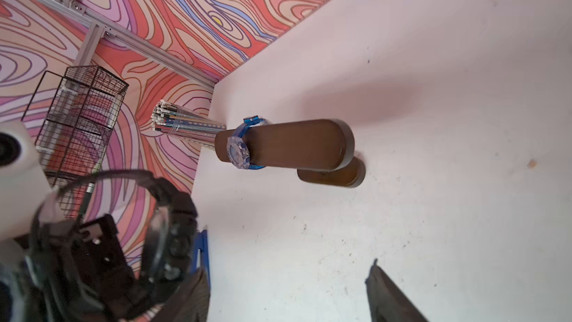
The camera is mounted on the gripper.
Best lateral move for the gripper to clear the translucent blue watch at (237,150): right.
Seen from the camera, the offset of the dark brown wooden stand at (293,143) from the translucent blue watch at (237,150) is 0.070 metres to the right, 0.008 metres up and 0.051 metres back.
